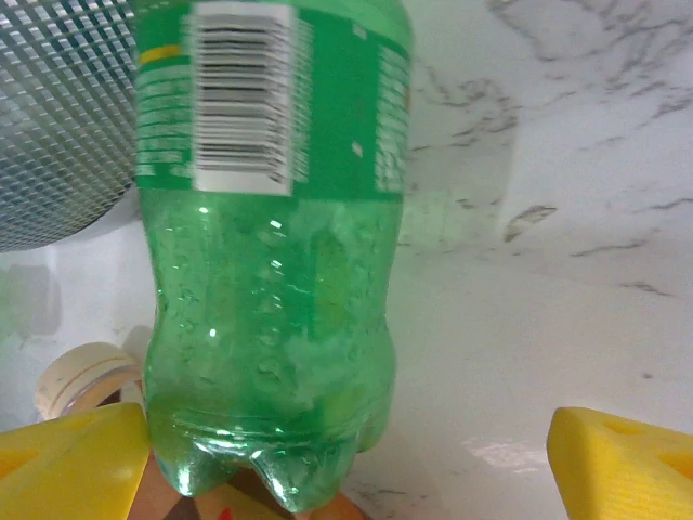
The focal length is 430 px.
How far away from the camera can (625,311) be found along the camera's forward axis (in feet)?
0.359

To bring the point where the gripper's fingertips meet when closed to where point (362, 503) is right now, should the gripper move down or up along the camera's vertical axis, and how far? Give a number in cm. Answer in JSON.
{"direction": "down", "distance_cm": 4.5}

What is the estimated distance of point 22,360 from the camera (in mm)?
192

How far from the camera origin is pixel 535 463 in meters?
0.122

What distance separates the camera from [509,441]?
12.4 centimetres

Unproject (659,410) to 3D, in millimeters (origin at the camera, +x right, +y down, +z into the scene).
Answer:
(82, 38, 110)

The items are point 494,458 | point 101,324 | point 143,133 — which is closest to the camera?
point 143,133

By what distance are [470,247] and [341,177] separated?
2.23 inches

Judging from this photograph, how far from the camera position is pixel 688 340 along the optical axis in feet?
0.346

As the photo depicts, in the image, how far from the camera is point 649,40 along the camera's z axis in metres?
0.100

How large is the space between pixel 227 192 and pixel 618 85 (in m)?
0.097

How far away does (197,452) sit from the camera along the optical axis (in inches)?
3.20

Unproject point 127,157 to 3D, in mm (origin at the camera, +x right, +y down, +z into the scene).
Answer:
(-65, -31, 125)

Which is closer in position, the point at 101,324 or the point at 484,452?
the point at 484,452

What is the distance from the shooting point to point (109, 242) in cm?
16.5

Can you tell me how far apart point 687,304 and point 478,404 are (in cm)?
5.9

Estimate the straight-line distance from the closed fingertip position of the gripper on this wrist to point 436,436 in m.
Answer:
0.050

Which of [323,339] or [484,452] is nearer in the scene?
[323,339]

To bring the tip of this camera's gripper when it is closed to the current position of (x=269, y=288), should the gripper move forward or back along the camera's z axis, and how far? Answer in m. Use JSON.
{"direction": "back", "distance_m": 0.017}

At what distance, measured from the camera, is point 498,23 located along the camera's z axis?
4.34 inches

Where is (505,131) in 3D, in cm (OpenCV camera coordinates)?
(4.2, -3.5, 11.3)

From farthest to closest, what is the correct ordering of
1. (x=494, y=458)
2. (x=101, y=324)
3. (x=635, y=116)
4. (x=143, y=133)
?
(x=101, y=324)
(x=494, y=458)
(x=635, y=116)
(x=143, y=133)

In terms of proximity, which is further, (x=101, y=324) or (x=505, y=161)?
(x=101, y=324)

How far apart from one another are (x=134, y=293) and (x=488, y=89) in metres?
0.143

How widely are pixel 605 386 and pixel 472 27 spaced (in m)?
0.102

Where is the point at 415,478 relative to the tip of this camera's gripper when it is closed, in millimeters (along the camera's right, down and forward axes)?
(21, 33, 42)

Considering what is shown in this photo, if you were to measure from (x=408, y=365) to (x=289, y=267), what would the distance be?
0.069 meters
